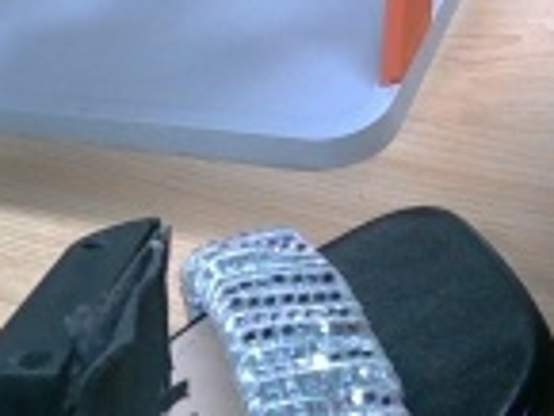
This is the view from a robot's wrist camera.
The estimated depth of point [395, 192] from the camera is 25.0cm.
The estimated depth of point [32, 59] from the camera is 34.3cm.
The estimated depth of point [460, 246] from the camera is 20.6cm.
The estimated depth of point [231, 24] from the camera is 32.8cm.
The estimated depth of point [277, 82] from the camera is 29.1cm.
